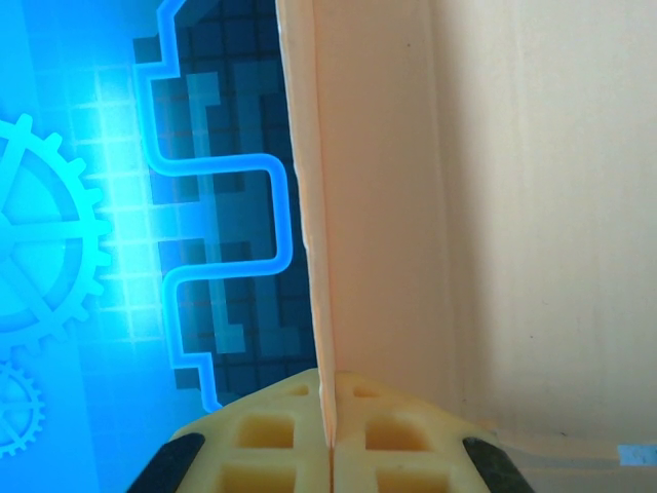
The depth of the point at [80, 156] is 434 millimetres.
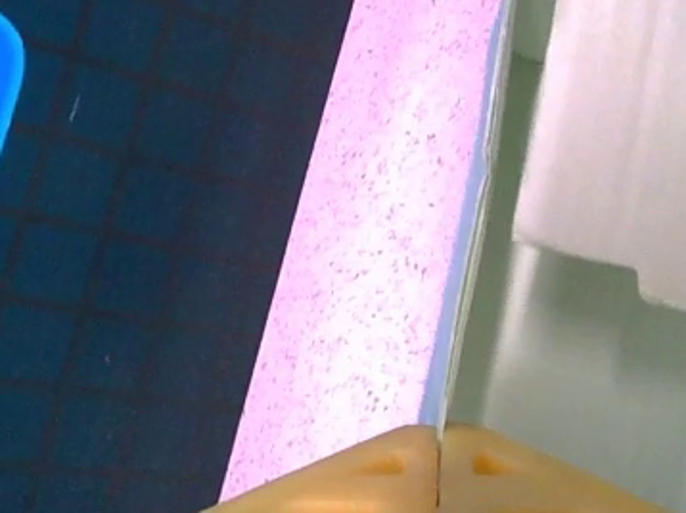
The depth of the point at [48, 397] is 366 millimetres.
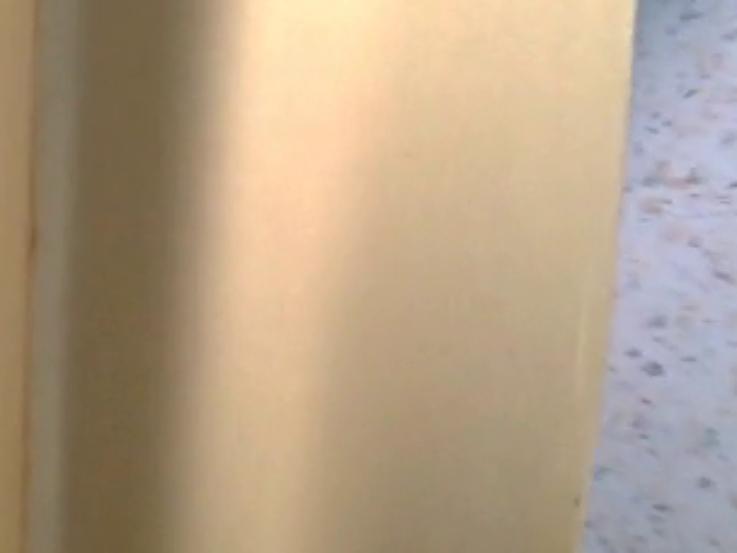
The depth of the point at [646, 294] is 206 millimetres.
